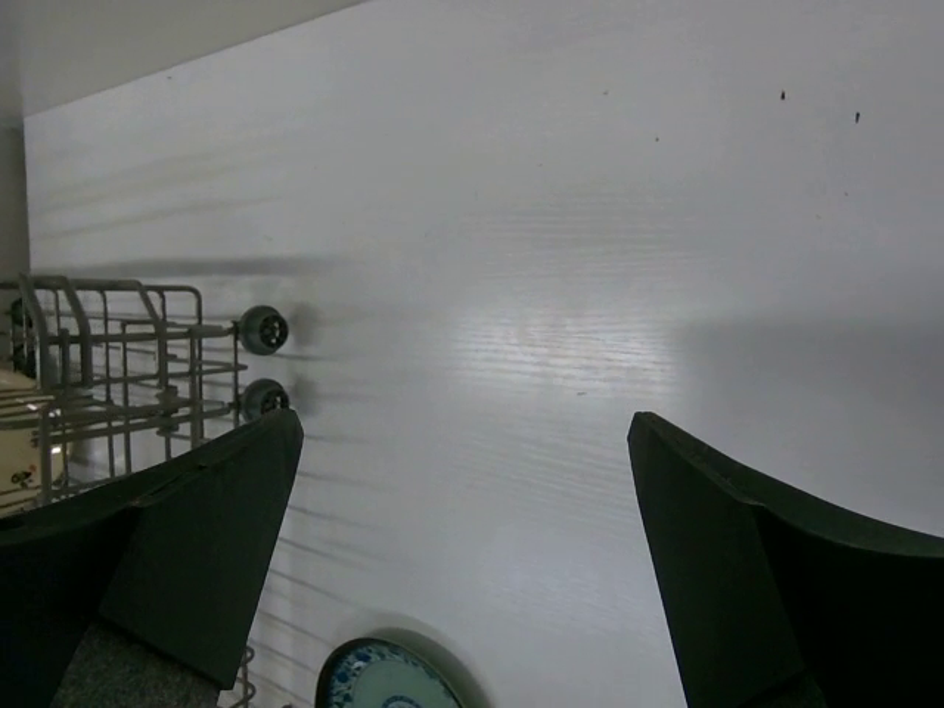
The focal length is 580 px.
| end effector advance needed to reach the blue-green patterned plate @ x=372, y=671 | 5 millimetres. |
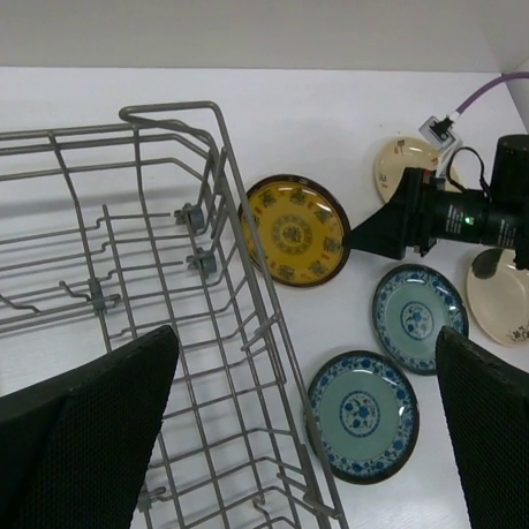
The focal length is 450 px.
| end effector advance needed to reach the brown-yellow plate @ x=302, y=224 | 344 millimetres. |
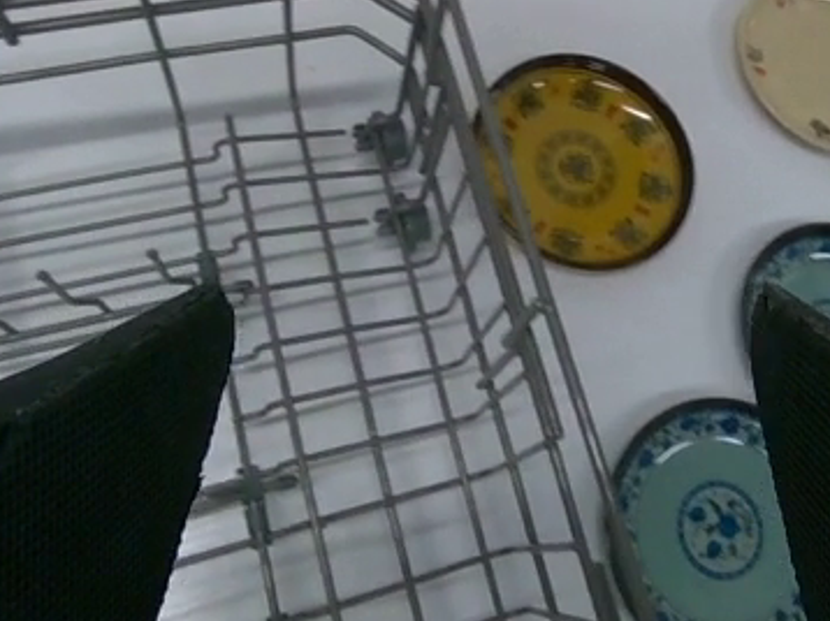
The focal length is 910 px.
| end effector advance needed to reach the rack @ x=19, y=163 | 246 millimetres. |
